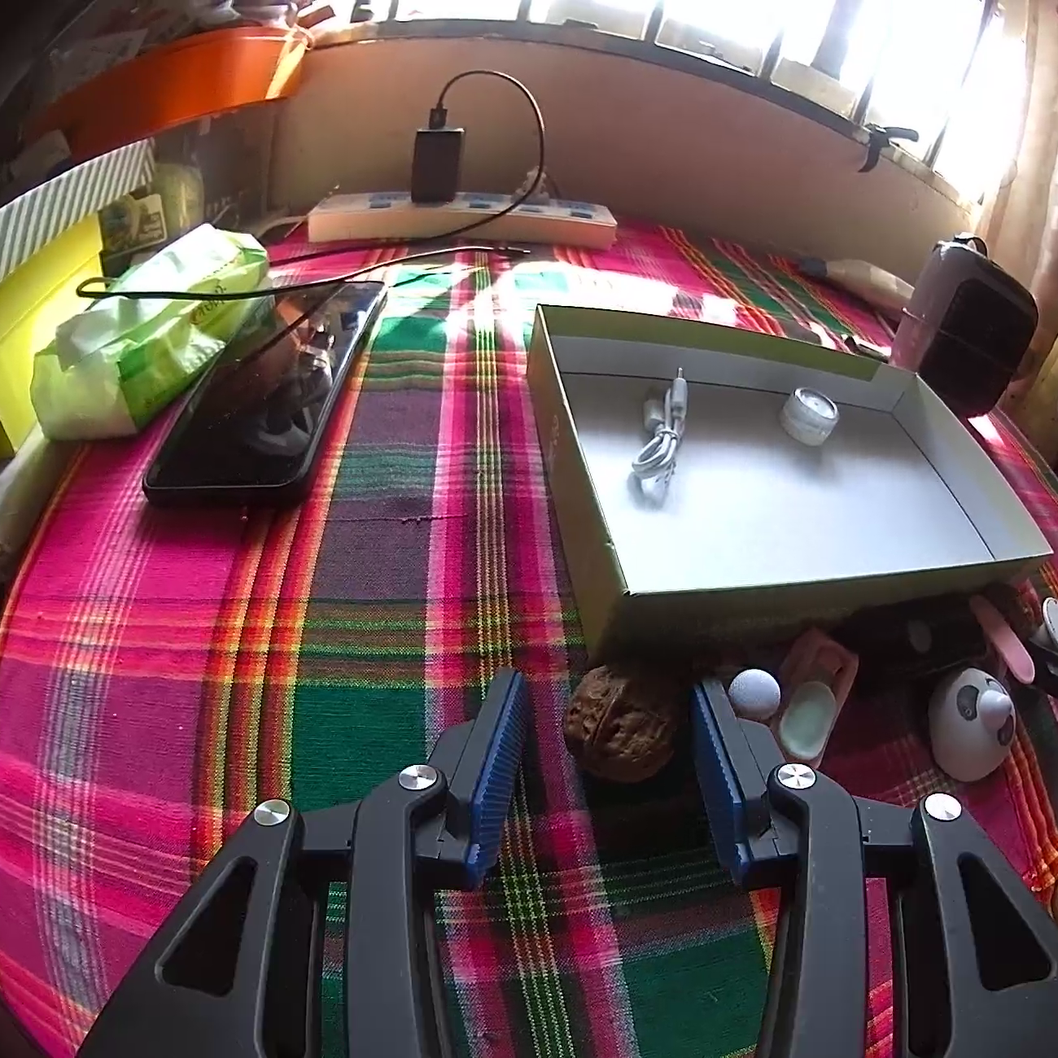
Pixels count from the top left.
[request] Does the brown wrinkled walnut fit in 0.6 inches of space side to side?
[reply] no
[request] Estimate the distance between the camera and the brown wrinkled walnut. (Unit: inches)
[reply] 4.2 inches
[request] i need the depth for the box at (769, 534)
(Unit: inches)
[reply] 7.2 inches
